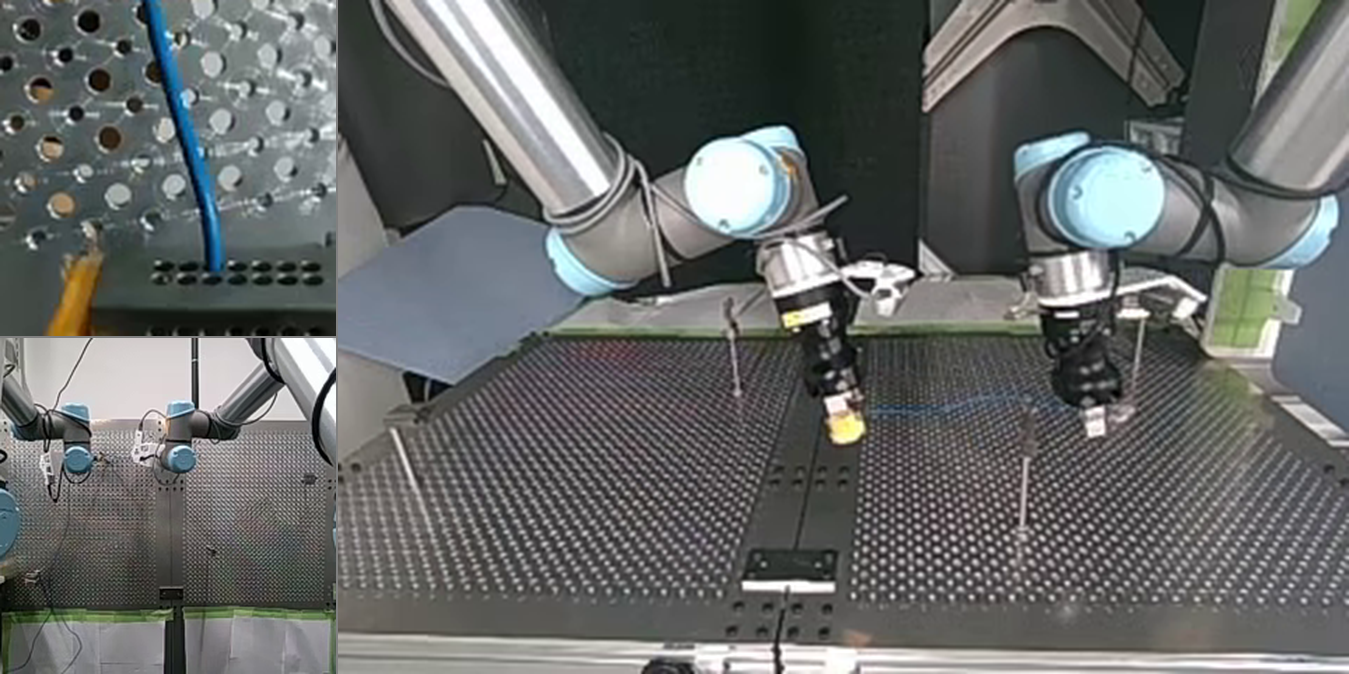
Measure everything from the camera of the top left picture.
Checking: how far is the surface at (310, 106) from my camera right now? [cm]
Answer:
About 28.2 cm.
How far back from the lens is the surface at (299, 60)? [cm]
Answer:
Roughly 28.0 cm from the viewpoint.
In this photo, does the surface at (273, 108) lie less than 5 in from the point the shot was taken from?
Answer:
No.
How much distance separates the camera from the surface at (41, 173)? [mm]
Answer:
279 mm from the camera.
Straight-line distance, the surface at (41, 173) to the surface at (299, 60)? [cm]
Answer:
My estimate is 9.7 cm.
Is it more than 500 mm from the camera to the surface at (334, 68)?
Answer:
No.
